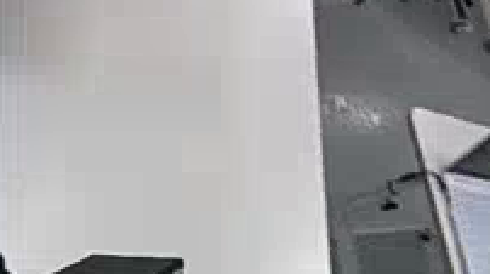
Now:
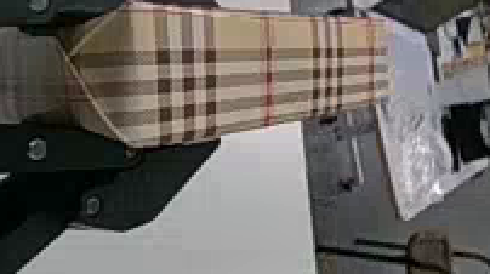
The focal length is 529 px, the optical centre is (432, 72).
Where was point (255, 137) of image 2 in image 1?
out of view
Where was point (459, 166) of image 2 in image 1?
out of view
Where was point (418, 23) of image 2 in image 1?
out of view
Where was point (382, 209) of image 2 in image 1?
out of view
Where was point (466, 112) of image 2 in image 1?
out of view
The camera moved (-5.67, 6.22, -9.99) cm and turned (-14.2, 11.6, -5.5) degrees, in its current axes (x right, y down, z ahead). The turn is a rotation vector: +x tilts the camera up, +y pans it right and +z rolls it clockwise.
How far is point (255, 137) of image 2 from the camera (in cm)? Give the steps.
Match in image 1: out of view, so can't triangulate
Depth ≈ 52.4 cm
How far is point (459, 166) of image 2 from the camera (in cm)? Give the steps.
Match in image 1: out of view, so can't triangulate
Depth ≈ 152.1 cm
